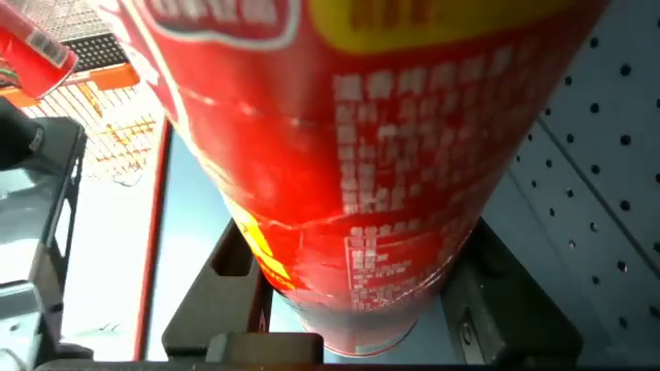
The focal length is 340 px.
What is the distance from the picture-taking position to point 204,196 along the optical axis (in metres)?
0.295

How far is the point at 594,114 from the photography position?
8.30 inches

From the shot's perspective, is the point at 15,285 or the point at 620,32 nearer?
the point at 620,32

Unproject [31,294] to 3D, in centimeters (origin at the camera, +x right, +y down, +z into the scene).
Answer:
(-32.4, 11.9, 36.2)

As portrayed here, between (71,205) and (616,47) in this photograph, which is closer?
(616,47)

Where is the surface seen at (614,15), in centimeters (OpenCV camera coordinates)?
(15.7, -9.4, 18.2)

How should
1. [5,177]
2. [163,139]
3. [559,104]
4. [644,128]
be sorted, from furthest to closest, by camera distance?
[5,177] → [163,139] → [559,104] → [644,128]

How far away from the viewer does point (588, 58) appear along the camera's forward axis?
20.5 cm

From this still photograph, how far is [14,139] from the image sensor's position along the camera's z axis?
424 mm

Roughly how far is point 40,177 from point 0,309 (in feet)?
0.545

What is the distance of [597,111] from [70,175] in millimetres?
580

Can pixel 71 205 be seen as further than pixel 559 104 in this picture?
Yes

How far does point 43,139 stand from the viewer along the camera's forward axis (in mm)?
464

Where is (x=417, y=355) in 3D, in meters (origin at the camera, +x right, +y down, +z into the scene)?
(0.061, 0.116, 0.227)

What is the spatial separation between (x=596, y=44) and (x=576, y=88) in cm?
3.1

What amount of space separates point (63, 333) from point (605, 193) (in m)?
0.577

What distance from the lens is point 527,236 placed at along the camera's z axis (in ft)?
0.890

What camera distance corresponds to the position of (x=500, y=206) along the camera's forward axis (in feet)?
0.944

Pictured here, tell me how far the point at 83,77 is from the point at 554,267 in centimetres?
79.3

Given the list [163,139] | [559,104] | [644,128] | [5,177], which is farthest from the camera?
[5,177]

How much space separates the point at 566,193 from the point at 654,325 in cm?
9.3

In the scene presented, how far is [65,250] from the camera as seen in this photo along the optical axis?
1.373 feet

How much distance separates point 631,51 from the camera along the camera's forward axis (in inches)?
7.06
